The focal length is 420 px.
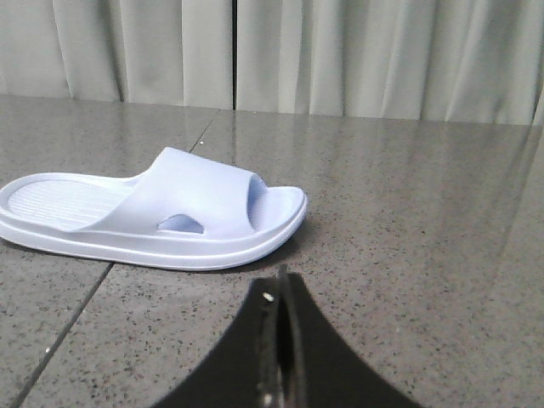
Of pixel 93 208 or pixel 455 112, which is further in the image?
pixel 455 112

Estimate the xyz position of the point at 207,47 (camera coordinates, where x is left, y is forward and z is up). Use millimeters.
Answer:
(103, 705, 246)

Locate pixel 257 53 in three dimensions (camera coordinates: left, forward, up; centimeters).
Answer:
(1.9, 69.7, 23.3)

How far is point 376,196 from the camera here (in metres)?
0.423

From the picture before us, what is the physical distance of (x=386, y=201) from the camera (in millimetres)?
411

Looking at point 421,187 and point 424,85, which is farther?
point 424,85

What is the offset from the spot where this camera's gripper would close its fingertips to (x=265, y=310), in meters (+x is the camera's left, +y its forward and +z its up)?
(0.004, -0.024, 0.006)

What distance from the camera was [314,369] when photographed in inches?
2.78

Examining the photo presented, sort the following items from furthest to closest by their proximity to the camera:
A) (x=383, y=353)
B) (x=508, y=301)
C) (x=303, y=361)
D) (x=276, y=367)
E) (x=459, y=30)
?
(x=459, y=30) > (x=508, y=301) > (x=383, y=353) > (x=276, y=367) > (x=303, y=361)

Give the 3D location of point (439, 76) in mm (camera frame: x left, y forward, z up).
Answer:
(-283, 702, 195)

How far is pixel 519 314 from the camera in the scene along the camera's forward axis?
264 millimetres

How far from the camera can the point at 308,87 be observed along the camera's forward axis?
72.3 cm

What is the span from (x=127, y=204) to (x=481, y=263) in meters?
0.260

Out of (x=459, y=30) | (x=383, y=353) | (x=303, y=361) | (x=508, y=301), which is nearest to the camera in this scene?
(x=303, y=361)

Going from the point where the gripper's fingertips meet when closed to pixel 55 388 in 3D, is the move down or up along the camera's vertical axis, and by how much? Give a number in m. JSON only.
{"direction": "down", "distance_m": 0.060}

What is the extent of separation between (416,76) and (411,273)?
48.7 centimetres

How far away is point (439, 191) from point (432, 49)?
0.342 metres

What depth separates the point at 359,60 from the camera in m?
0.698

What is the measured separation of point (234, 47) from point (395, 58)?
0.267 meters

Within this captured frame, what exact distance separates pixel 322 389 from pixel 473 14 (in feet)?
2.366

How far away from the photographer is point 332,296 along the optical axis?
0.890ft

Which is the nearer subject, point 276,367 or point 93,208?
point 276,367

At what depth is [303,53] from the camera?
2.265ft

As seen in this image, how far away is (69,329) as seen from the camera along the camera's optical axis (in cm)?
23.5

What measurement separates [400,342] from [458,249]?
0.424 ft

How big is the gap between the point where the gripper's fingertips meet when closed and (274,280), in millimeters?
10

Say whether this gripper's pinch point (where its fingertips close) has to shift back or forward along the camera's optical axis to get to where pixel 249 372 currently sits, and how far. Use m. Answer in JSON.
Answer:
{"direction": "back", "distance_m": 0.046}
